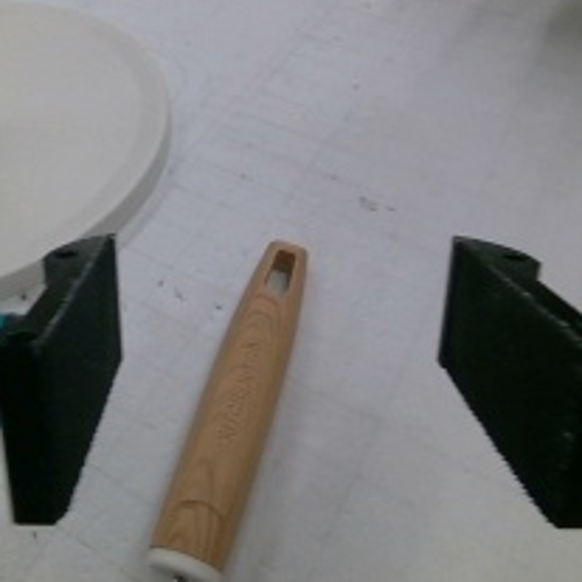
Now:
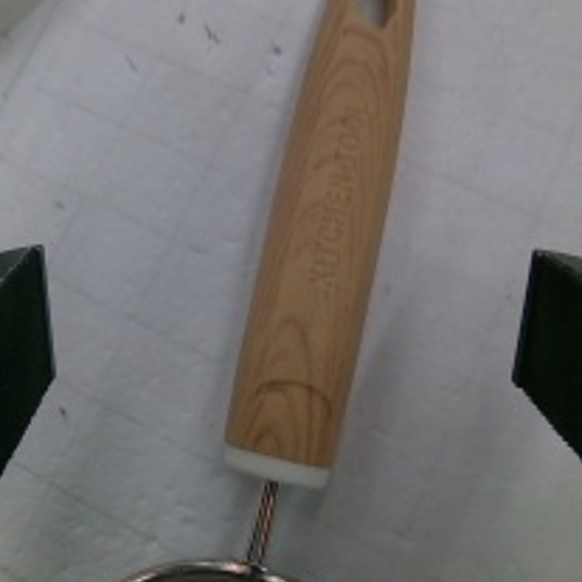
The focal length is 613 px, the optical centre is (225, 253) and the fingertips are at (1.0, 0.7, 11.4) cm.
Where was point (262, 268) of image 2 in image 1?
[189, 433]
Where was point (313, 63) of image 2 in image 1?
[237, 314]
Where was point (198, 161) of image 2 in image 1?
[159, 370]
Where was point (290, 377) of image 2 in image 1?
[198, 498]
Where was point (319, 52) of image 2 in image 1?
[241, 307]
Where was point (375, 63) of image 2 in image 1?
[273, 315]
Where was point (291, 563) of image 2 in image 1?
out of view
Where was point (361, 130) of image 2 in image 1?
[259, 352]
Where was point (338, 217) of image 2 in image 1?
[241, 401]
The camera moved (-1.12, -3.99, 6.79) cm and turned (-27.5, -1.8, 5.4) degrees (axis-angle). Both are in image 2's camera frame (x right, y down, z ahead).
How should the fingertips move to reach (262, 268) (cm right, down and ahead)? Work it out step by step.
In image 1: (189, 433)
Lens distortion: small
With the camera's turn undone = (189, 433) rotated by (27.5, 1.8, -5.4) degrees = (212, 134)
Shift in y = 134 - 268 = -134 px
Pixels from centre = 134 - 253 = -119 px
Depth = (focal length · move down - pixels from centre · move ahead) / shift = (613 · (-3.99) - (-119) · 6.79) / (-134) = (-2445.87 - (-808.01)) / (-134) = -1637.86 / (-134) = 12.2 cm
Right of the camera = (x - centre x) · depth / focal length = (262 - 225) · 12.2 / 613 = 0.7 cm
Down from the camera = (y - centre y) · depth / focal length = (268 - 253) · 12.2 / 613 = 0.3 cm
Offset = (right, down, depth) - fingertips = (0.7, 0.3, 12.2) - (1.0, 0.7, 11.4) = (-0.3, -0.4, 0.8) cm
Between the fingers? maybe
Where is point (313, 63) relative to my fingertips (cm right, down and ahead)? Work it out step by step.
In image 1: (237, 314)
Lens distortion: small
With the camera's turn undone = (237, 314) rotated by (27.5, 1.8, -5.4) degrees = (250, 5)
Shift in x = 250 - 313 = -63 px
Pixels from centre = 250 - 225 = 25 px
Depth = (focal length · move right - pixels from centre · move ahead) / shift = (613 · (-1.12) - 25 · 6.79) / (-63) = (-686.56 - 169.75) / (-63) = -856.31 / (-63) = 13.6 cm
Right of the camera = (x - centre x) · depth / focal length = (313 - 225) · 13.6 / 613 = 2.0 cm
Down from the camera = (y - centre y) · depth / focal length = (63 - 253) · 13.6 / 613 = -4.2 cm
Offset = (right, down, depth) - fingertips = (2.0, -4.2, 13.6) - (1.0, 0.7, 11.4) = (1.0, -4.9, 2.2) cm
Between the fingers? no
